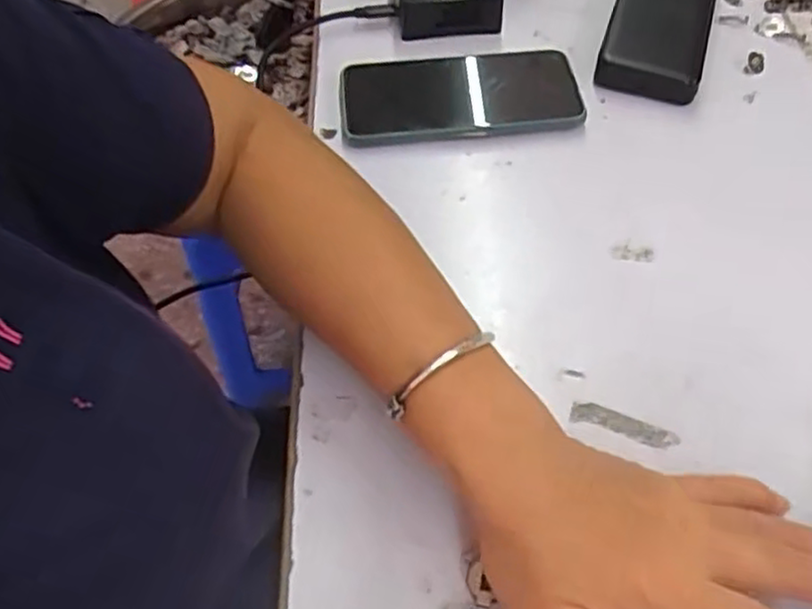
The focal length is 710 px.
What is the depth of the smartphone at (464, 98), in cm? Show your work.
Opposite edges: (340, 107), (579, 87)
Actual span across the view: about 16.5 cm
Apparent span = sqrt((579 - 340)^2 + (107 - 87)^2) = 240 px
Depth = focal length * actual span / apparent span = 710 * 16.5 / 240 = 48.8 cm
